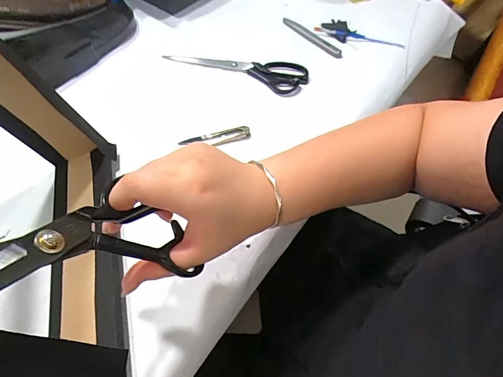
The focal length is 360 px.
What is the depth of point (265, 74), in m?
0.586
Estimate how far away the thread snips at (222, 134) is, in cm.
51.1
